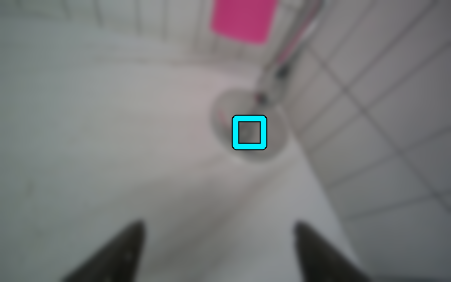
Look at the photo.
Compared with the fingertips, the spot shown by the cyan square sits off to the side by 4.8 centimetres right.
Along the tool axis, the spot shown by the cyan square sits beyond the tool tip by 17.7 centimetres.
